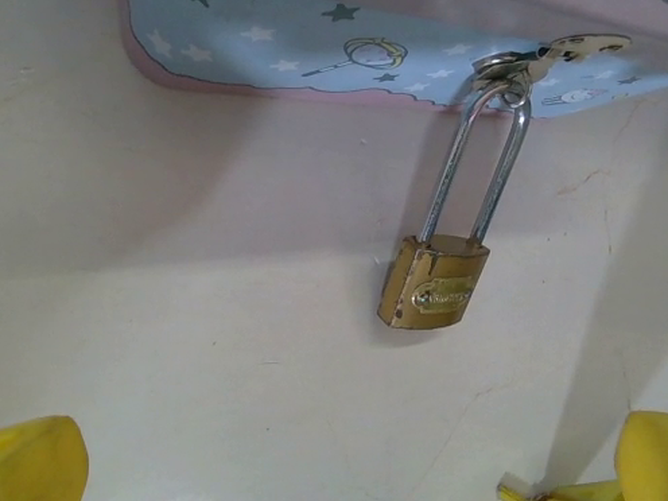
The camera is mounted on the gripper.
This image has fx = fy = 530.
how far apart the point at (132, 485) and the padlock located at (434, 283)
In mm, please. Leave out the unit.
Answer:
91
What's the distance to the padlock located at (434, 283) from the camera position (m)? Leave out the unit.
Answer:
0.150
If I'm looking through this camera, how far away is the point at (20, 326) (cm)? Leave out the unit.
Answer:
11.0
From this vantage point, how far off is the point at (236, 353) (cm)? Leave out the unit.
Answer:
13.6
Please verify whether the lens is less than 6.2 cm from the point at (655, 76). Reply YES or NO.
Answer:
NO
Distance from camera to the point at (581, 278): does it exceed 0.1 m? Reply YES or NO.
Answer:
YES
